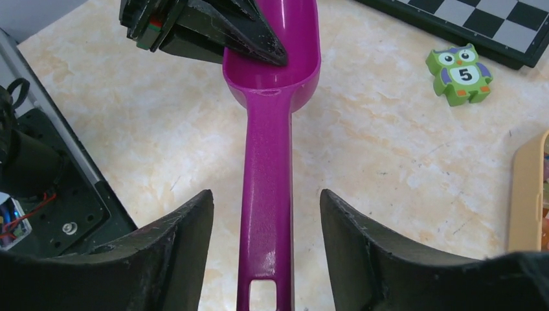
(1) How far should the jaws open to grab the small green owl block?
Solution: about 0.057 m
(2) Let me know the depth of the magenta plastic scoop.
Solution: about 0.145 m
(3) Judging from the image, how far is the tan tray near column 527, row 215 from the small green owl block near column 463, row 78?
Solution: about 0.154 m
(4) In terms of depth, which comes first from the camera: the small green owl block or the tan tray?
Solution: the tan tray
